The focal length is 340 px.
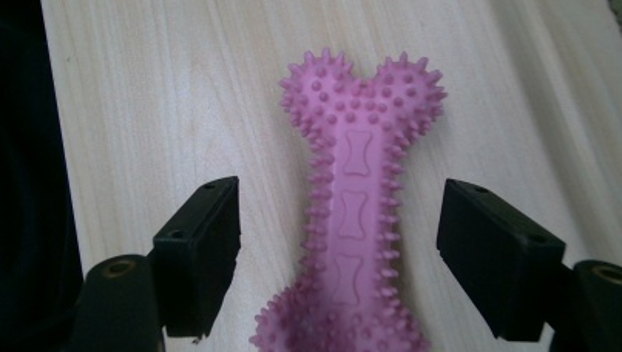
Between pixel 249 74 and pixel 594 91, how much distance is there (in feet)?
0.467

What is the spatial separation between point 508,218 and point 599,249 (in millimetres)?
87

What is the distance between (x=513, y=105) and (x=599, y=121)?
0.033 meters

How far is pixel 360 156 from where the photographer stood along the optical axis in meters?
0.113

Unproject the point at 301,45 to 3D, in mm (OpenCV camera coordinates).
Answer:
(-4, -58, 148)

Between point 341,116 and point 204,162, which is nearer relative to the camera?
point 341,116

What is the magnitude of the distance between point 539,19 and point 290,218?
0.133m

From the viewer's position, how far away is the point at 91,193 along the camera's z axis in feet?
0.484

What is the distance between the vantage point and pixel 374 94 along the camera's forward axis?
11.6 cm

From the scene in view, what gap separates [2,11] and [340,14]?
417mm

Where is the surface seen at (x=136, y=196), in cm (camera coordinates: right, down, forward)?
(-7.6, 0.9, 14.6)

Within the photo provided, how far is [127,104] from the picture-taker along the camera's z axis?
15.1cm

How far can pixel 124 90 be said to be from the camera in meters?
0.152

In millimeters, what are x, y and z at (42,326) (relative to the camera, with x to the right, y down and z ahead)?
(-168, 94, 207)

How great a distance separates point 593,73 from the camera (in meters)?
0.136

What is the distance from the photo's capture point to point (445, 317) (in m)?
0.130

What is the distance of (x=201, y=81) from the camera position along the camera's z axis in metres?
0.150

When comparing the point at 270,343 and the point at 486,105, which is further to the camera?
the point at 486,105

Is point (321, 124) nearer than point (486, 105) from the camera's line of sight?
Yes

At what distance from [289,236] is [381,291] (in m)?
0.045

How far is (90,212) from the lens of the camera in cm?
14.6
